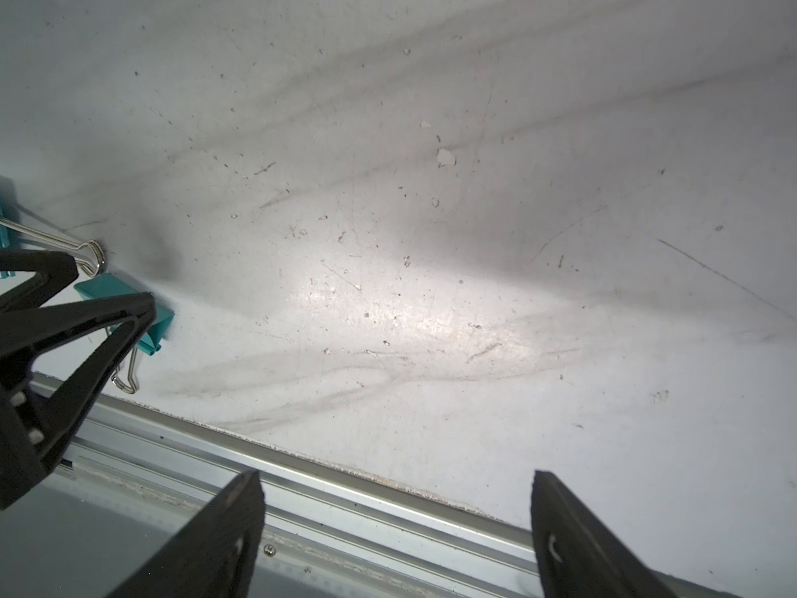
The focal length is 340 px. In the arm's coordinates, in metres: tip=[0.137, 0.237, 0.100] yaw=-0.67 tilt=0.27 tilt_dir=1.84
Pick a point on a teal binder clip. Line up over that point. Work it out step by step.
Teal binder clip: pixel (105, 285)
Spot straight below the gripper: (436, 349)
Offset right in the picture ≈ -0.199 m
Offset up in the picture ≈ 0.023 m
Picture right, in the arm's axes = (cos(yaw), sin(yaw)) = (cos(-0.67), sin(-0.67)) = (0.784, -0.621)
Picture up, in the arm's axes = (-sin(yaw), cos(yaw)) = (0.621, 0.784)
Move = offset right * picture right + offset up * picture up = -0.199 * (0.784, -0.621) + 0.023 * (0.621, 0.784) = (-0.142, 0.142) m
Goal = tip + move = (0.137, 0.237) + (-0.142, 0.142) = (-0.005, 0.379) m
Distance to move = sqrt((-0.142)^2 + 0.142^2) = 0.201 m
Already lined up (within 0.02 m)? 0.201 >= 0.02, so no
